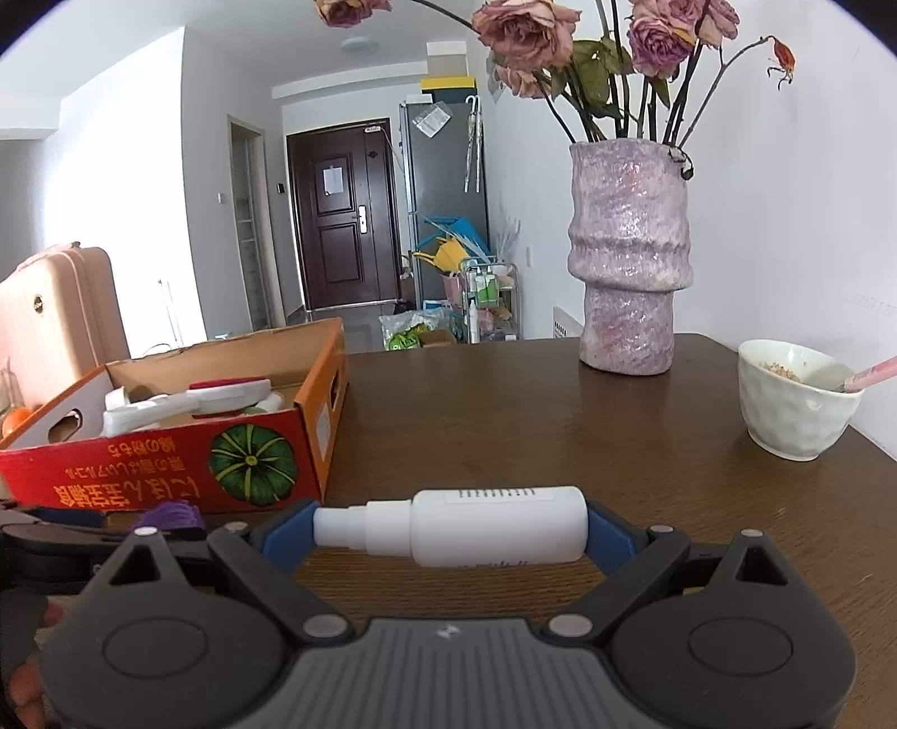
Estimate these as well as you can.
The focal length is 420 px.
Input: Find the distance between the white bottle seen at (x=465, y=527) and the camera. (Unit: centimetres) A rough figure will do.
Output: 12 centimetres
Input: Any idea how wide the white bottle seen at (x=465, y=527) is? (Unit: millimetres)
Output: 24 millimetres
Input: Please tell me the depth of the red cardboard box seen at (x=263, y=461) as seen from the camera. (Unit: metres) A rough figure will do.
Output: 0.23 metres
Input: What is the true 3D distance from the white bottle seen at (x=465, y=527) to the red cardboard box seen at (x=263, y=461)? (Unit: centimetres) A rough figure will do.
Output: 16 centimetres
